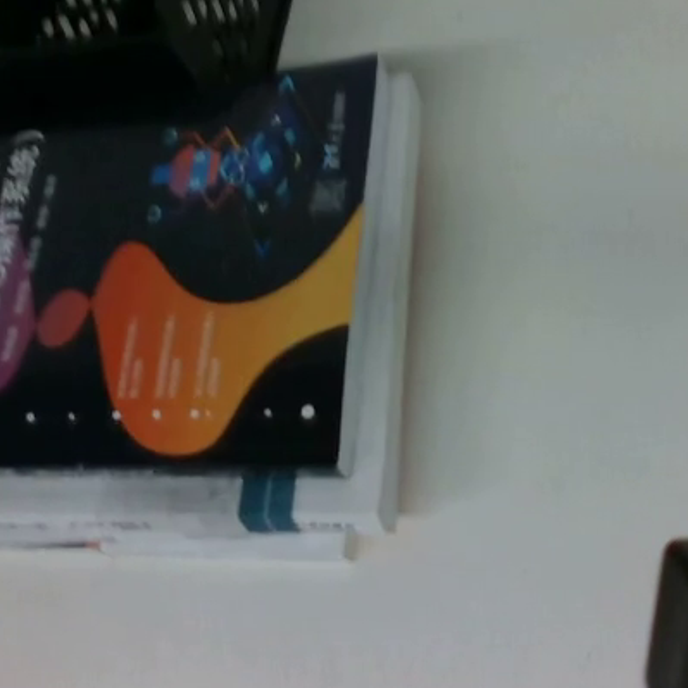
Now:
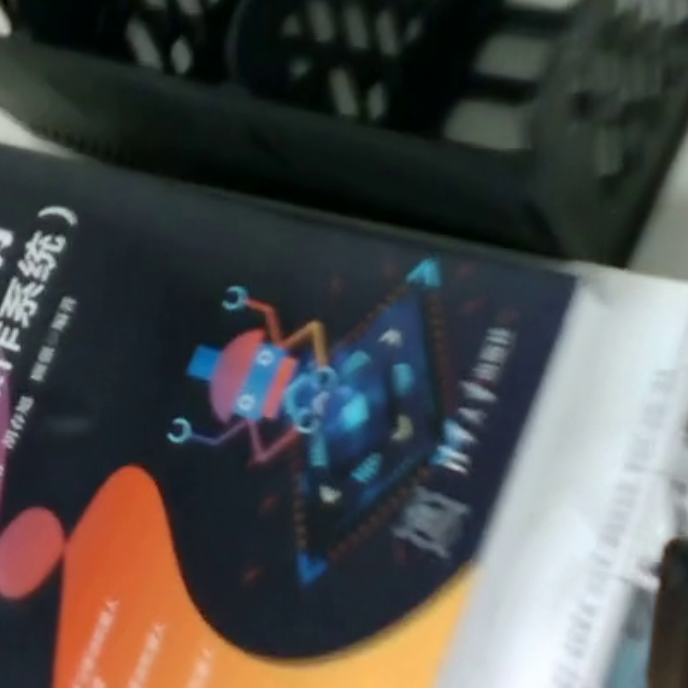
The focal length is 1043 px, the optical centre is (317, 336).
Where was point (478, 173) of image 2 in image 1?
[137, 33]
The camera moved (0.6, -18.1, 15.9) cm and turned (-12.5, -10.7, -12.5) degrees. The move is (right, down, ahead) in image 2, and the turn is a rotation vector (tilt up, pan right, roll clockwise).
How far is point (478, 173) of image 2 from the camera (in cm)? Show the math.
Same point in image 1: (137, 33)
Lens distortion: small
With the camera's turn undone = (137, 33) rotated by (12.5, 10.7, 12.5) degrees = (427, -243)
Shift in y = -243 − 173 = -416 px
Pixels from centre = -243 − 336 = -579 px
Depth = (focal length × move down − pixels from centre × move ahead) / shift = (1043 × (-18.1) − (-579) × 15.9) / (-416) = (-18878.3 − (-9206.1)) / (-416) = -9672.2 / (-416) = 23.3 cm
